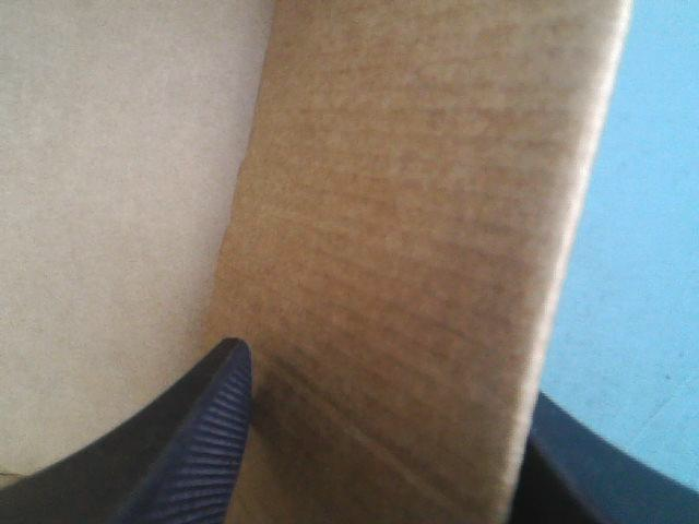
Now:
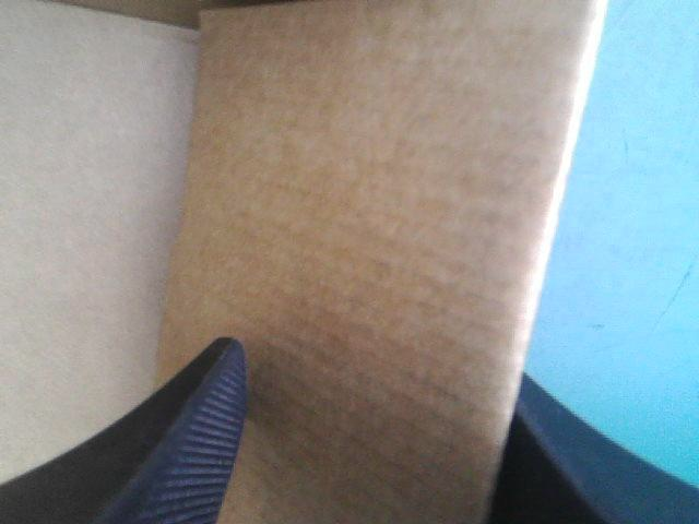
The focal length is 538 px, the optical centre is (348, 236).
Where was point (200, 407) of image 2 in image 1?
on the gripper
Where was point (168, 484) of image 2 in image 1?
on the gripper
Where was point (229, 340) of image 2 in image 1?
on the gripper
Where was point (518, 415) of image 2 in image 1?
on the gripper
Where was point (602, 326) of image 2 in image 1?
out of view
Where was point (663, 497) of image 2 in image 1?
on the gripper
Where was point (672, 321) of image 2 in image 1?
out of view
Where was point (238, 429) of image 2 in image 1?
on the gripper
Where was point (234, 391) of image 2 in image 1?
on the gripper
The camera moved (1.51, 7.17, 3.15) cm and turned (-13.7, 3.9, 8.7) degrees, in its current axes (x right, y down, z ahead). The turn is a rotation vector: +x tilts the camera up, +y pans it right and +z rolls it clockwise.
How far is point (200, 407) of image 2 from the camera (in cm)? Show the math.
Same point in image 1: it moves with the camera, so can't triangulate
Depth by eye ≈ 9.0 cm
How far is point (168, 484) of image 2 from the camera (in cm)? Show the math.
Same point in image 1: it moves with the camera, so can't triangulate
Depth by eye ≈ 7.5 cm
